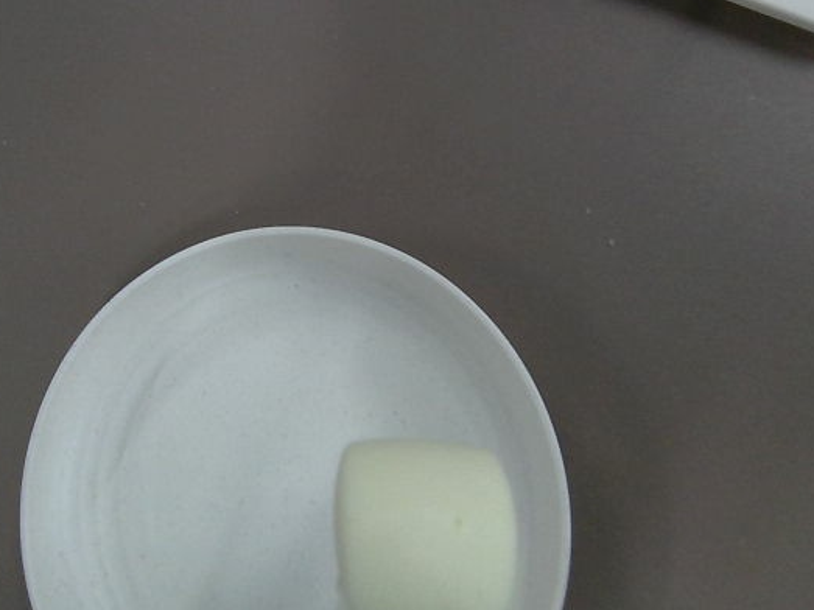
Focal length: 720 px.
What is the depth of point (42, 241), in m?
0.320
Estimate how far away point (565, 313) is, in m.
0.270
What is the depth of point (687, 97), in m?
0.274
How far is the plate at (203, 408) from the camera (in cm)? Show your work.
Physical size ~ 18.7 cm
Opposite edges: (36, 424), (550, 424)
Size in the image = 550 - 36 = 514 px
Depth = focal length * physical size / size in the image = 720 * 18.7 / 514 = 26.2 cm
